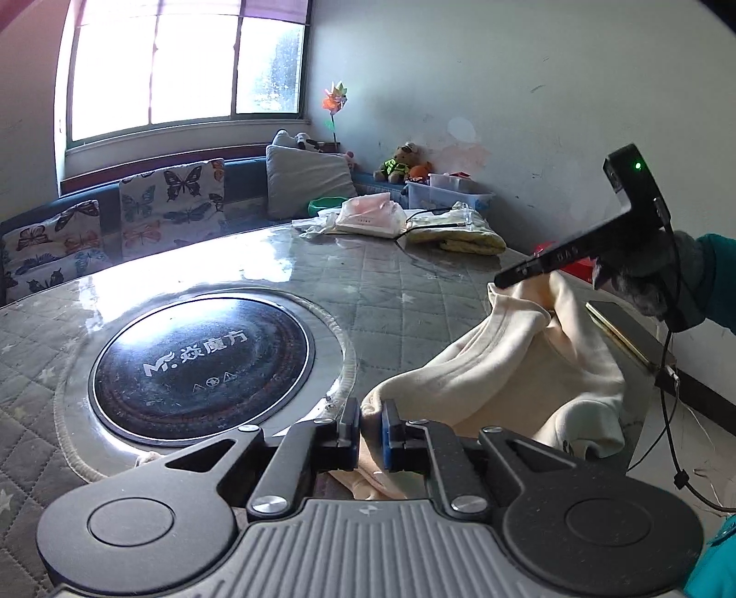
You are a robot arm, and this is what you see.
1. So which is further, the spot at pixel (299,40) or the spot at pixel (627,252)?
The spot at pixel (299,40).
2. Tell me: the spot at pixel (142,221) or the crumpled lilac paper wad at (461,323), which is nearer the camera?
I can't see the crumpled lilac paper wad here.
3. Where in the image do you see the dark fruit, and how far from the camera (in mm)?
I don't see any dark fruit in this image.
4. Point to the quilted table.
(368,285)
